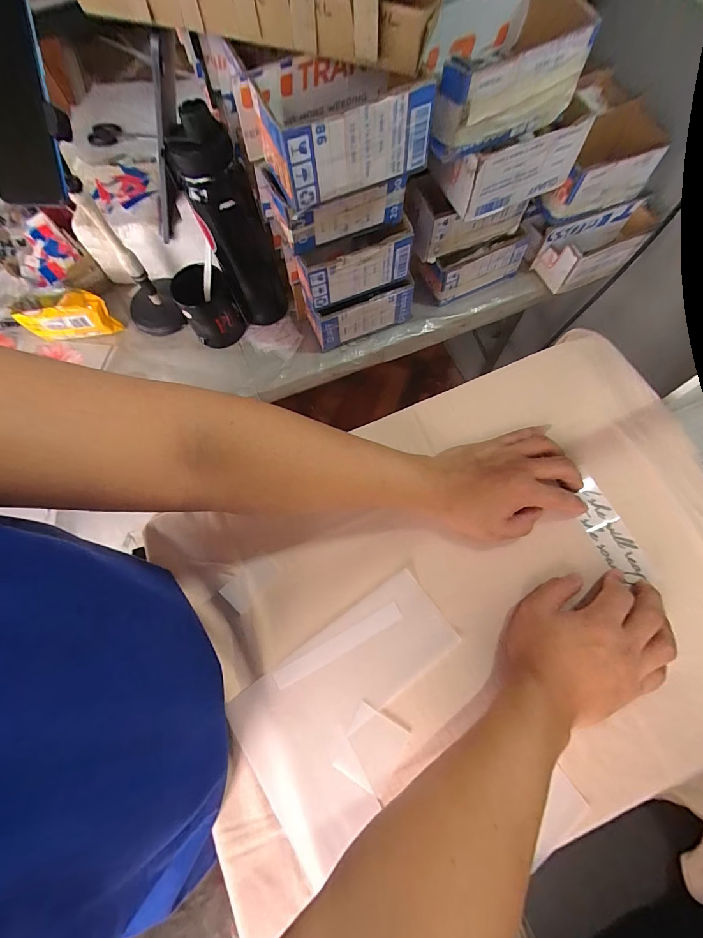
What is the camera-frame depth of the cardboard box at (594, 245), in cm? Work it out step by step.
Edge pixels: (529, 269), (658, 219)
Physical span across the view ~ 21.9 cm
Apparent span = sqrt((658 - 529)**2 + (269 - 219)**2) = 138 px
Focal length ~ 380 px
Depth = focal length * physical span / apparent span = 380 * 21.9 / 138 = 60.3 cm
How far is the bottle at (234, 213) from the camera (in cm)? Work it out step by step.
Edge pixels: (178, 107), (277, 322)
Physical span across the view ~ 32.2 cm
Apparent span = sqrt((277 - 178)**2 + (322 - 107)**2) = 237 px
Depth = focal length * physical span / apparent span = 380 * 32.2 / 237 = 51.6 cm
